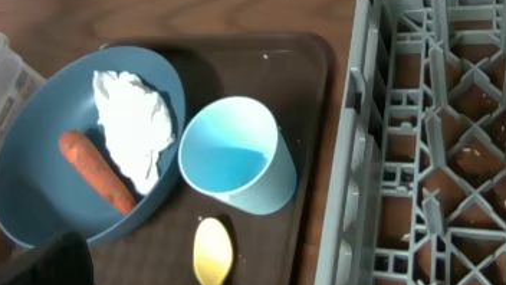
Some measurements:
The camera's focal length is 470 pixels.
**Is the cup beyond where the jaws end up after a 52 centimetres advance along their pointing direction?**
nope

**The cup, relative to the gripper: left side or right side?**
left

**fingertips to the spoon, forward component along the gripper's pointing direction only (cm)? Just the number.**
21.1

**Tell me the sideways offset of the spoon relative to the end effector. Measure in cm. Just the number. Positive means right.**
-8.3

